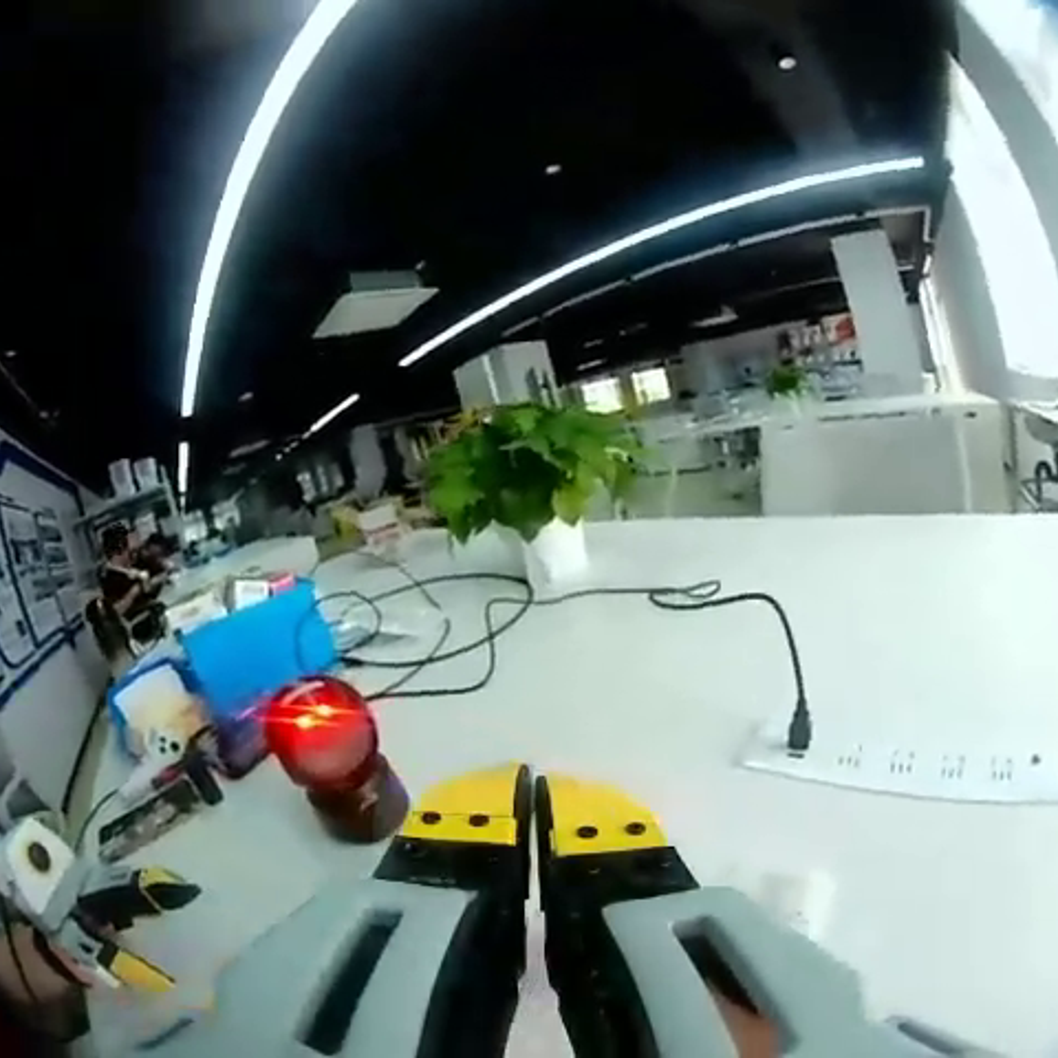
Hey, how wide's the plant at x=519, y=468, in mm? Roughly is fine. Return JSON. Answer: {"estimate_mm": 200}
What is the maximum extent of the plant at x=519, y=468, in mm? Roughly is fine. Return JSON. Answer: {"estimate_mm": 328}
Give the depth of the plant at x=519, y=468 relative to the camera. Measure in mm. Roughly is fine. Return JSON. Answer: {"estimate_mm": 683}
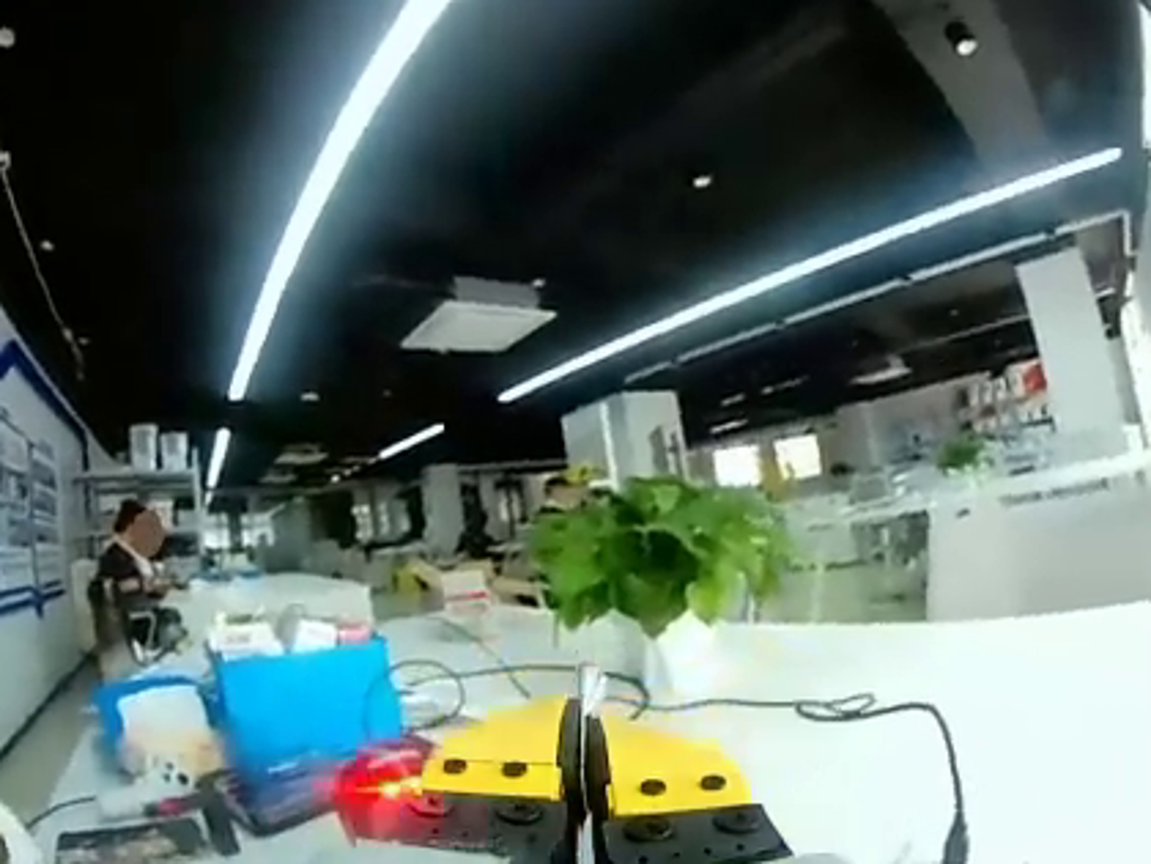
Give the depth of the blue box at x=316, y=703 relative to the camera. Measure in mm. Roughly is fine. Return JSON. Answer: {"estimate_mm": 549}
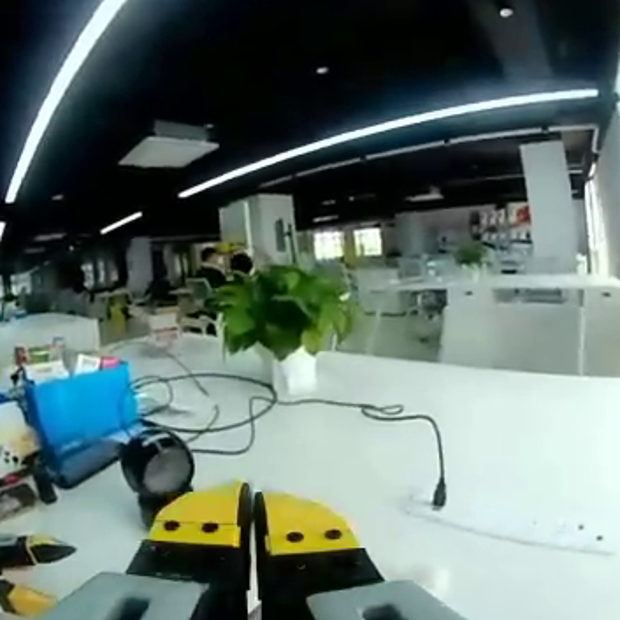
Give the depth of the plant at x=285, y=308 relative to the camera. Measure in mm. Roughly is fine. Return JSON. Answer: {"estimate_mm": 818}
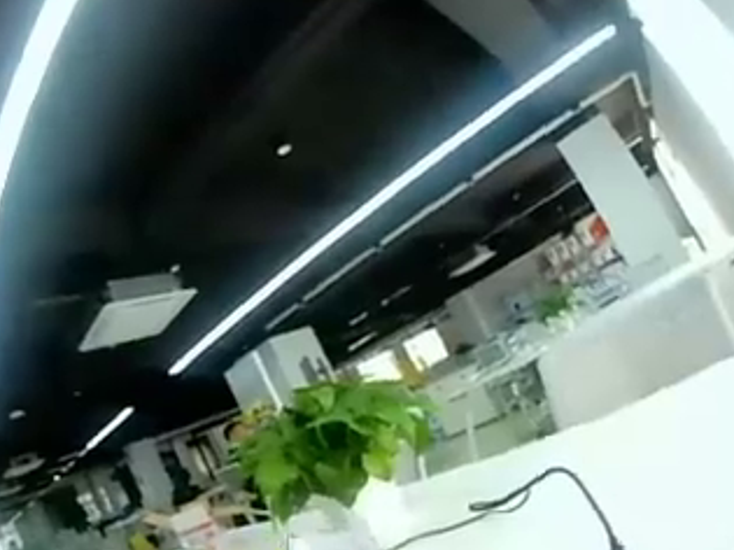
Give the depth of the potted plant at x=339, y=439 relative to the camera. Measure in mm. Roughly is fine. Return JSON. Answer: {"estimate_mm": 789}
